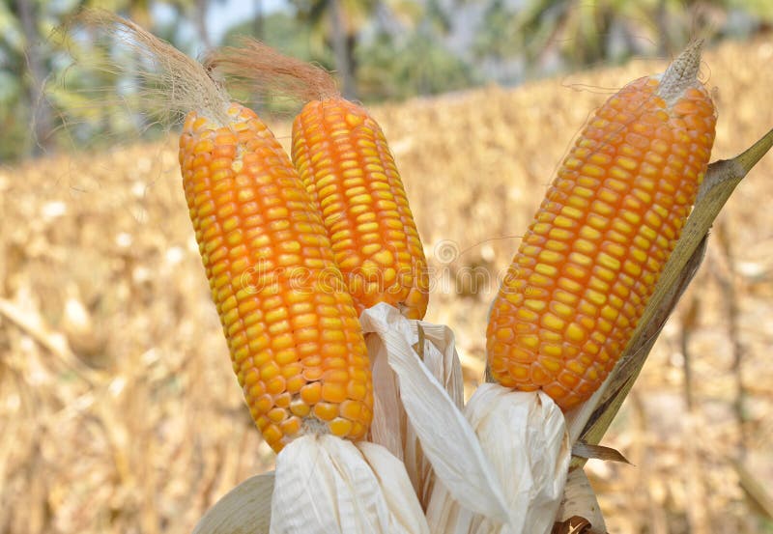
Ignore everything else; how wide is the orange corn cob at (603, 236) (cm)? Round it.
approximately 6 cm
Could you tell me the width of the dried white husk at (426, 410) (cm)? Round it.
approximately 4 cm
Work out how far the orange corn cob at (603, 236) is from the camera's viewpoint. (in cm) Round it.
approximately 47 cm
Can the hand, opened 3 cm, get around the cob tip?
yes
